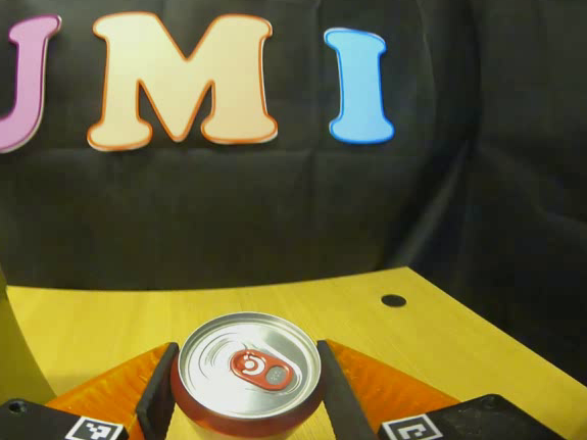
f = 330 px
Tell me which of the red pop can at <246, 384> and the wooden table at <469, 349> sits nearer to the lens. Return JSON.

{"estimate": "red pop can"}

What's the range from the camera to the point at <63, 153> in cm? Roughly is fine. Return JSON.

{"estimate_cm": 47}

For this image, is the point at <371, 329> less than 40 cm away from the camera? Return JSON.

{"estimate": false}

